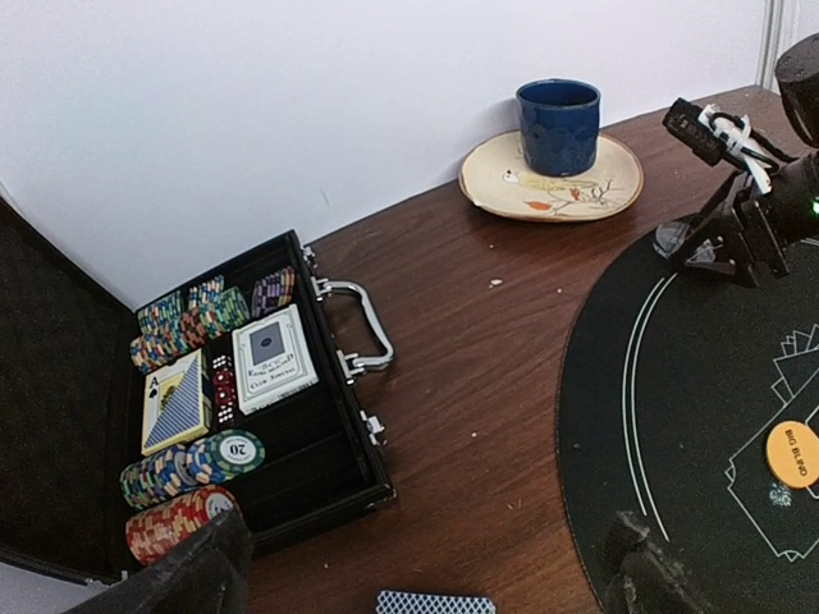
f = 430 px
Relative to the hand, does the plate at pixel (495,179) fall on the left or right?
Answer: right
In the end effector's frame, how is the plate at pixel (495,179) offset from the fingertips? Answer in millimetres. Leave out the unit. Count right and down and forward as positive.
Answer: (77, -41, 412)
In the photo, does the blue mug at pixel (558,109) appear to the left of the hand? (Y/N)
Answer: N
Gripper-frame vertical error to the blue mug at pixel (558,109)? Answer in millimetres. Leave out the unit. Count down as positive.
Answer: -120
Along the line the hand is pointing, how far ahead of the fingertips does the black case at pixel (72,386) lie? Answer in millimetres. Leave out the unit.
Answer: 163
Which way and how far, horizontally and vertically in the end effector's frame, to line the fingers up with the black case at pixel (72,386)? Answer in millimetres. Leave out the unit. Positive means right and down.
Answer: (-294, 78)
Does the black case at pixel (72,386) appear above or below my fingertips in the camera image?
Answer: above
